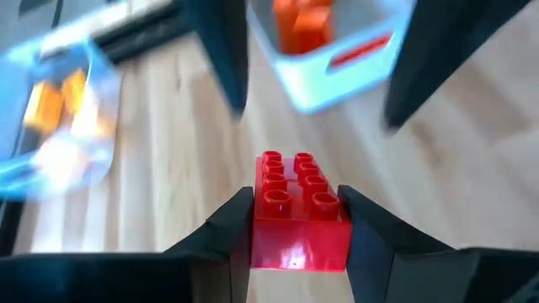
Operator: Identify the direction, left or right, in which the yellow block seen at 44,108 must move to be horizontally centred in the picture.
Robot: right
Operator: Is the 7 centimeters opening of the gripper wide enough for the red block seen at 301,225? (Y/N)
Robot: Y
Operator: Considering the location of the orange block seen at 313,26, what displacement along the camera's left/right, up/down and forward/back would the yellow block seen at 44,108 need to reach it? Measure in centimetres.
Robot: 35.3 right, 6.2 up and 10.6 back
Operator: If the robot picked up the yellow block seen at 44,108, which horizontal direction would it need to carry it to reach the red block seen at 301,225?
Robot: right
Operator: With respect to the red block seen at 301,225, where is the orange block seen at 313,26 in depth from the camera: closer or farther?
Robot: farther
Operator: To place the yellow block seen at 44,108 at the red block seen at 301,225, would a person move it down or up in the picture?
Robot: down
